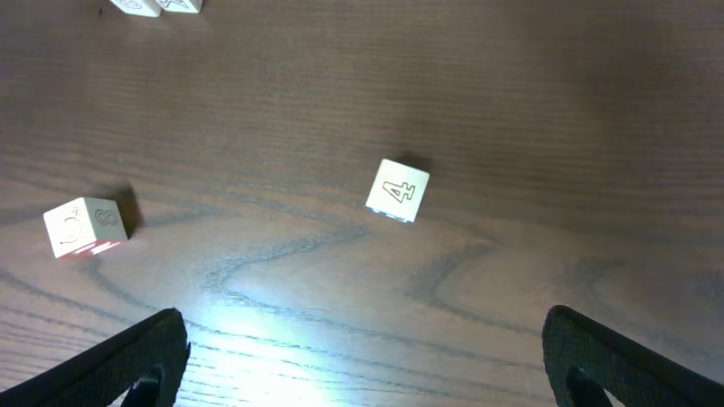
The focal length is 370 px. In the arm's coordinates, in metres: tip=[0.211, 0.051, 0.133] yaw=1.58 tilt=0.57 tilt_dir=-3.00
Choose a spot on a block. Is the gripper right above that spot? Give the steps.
Block: pixel (84, 224)
Where the gripper would land: (379, 286)
Offset right in the picture ≈ -0.186 m
Offset up in the picture ≈ 0.038 m
Picture right, in the arm's axes = (cos(yaw), sin(yaw)) = (cos(1.58), sin(1.58)) = (-0.009, 1.000)
Picture up, in the arm's axes = (-sin(yaw), cos(yaw)) = (-1.000, -0.009)
Move = offset right · picture right + offset up · picture up = -0.186 · (-0.009, 1.000) + 0.038 · (-1.000, -0.009) = (-0.036, -0.186) m
Goal = tip + move = (0.211, 0.051) + (-0.036, -0.186) = (0.175, -0.135) m
Distance to move = √((-0.036)² + (-0.186)²) = 0.189 m
Lined up (within 0.02 m)? 0.189 ≥ 0.02, so no
